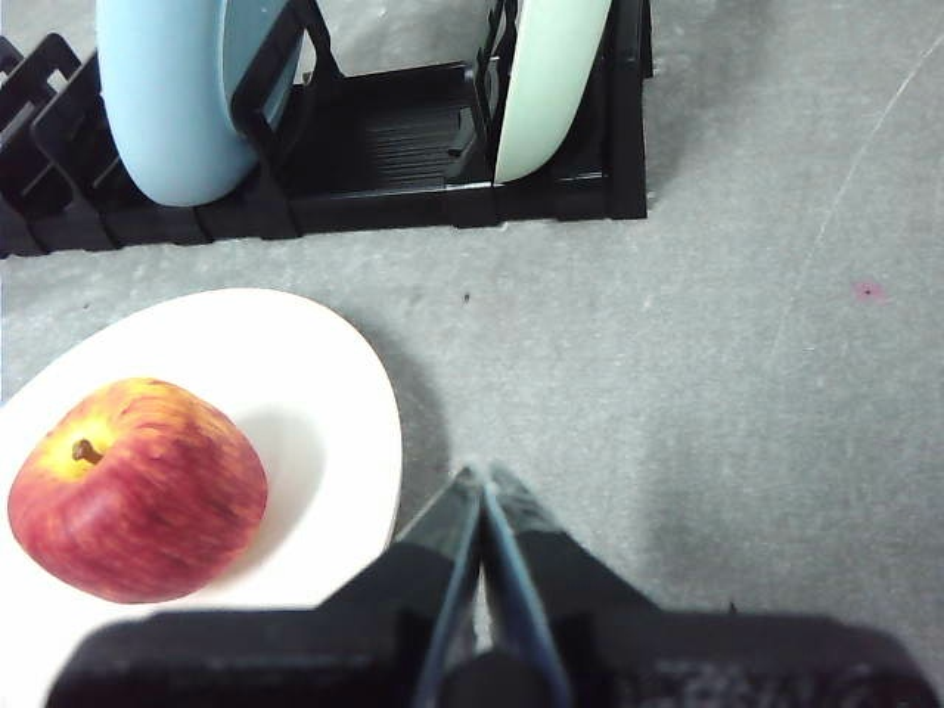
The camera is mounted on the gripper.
| the apple aperture needed (inches) | 3 |
| depth to the plate (inches) | 11 |
| measured depth of the apple (inches) | 8 |
